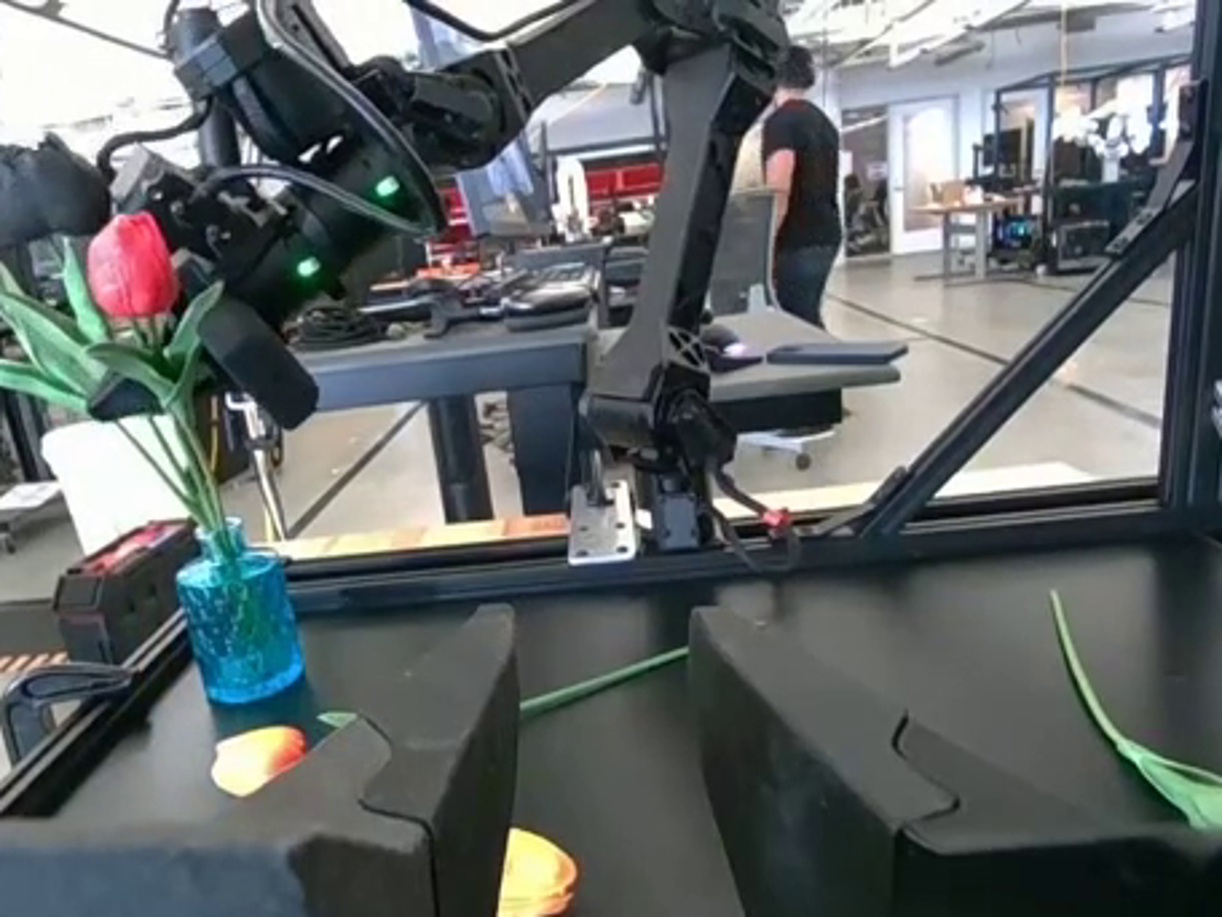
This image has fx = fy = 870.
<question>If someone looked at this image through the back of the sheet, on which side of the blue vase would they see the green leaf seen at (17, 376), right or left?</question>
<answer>Right.</answer>
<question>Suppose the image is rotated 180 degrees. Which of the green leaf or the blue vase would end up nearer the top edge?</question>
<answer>The blue vase.</answer>
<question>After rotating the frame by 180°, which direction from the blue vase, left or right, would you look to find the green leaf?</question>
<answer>Right.</answer>
